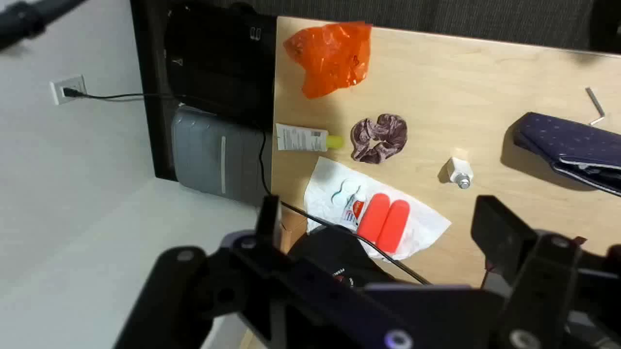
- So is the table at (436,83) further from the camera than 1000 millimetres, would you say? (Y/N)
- N.
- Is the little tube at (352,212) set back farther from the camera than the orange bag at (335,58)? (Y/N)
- Y.
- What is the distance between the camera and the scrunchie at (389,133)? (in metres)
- Roughly 0.597 metres from the viewpoint.
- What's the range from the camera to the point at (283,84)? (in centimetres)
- Roughly 62.4 centimetres.
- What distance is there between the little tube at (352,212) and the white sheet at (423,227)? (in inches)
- Around 5.5 inches, point to point.
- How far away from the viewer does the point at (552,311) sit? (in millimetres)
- Looks like 80 millimetres.
